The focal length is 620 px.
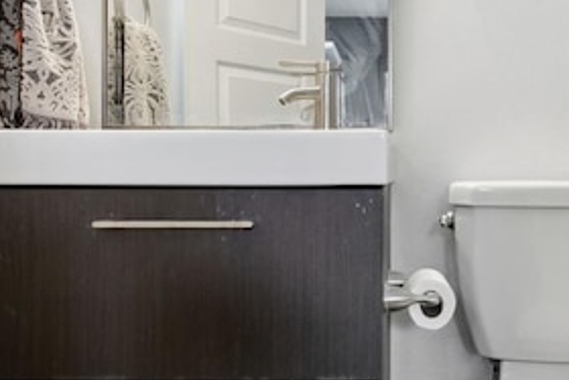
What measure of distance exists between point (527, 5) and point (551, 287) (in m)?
0.60

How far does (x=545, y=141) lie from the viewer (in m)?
1.23

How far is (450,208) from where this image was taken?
49.1 inches

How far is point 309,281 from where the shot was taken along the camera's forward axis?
0.86 metres

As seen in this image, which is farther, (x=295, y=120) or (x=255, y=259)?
(x=295, y=120)

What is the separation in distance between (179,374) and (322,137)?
1.26ft

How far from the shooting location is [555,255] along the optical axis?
107 cm

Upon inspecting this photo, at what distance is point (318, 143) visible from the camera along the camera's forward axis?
0.87 metres

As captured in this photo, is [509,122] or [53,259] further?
[509,122]

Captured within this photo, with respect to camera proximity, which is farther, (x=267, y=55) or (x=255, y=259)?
(x=267, y=55)

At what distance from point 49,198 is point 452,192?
2.24 ft

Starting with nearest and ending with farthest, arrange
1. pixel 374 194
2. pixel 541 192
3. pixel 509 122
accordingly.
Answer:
pixel 374 194 → pixel 541 192 → pixel 509 122

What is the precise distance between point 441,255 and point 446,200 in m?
0.12

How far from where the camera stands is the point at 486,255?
1110 millimetres

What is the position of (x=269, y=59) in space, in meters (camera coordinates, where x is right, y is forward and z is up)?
(-0.02, 1.33, 0.27)

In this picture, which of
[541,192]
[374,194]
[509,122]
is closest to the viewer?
[374,194]

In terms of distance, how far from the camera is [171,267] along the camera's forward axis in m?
0.91

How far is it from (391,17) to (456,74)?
0.18 meters

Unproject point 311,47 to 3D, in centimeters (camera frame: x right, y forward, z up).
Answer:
(7, 130, 30)

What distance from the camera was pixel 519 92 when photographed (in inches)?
49.1

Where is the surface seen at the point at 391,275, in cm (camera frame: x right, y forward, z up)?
(22, 126, -18)

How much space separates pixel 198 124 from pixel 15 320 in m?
0.54

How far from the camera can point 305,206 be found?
2.85ft
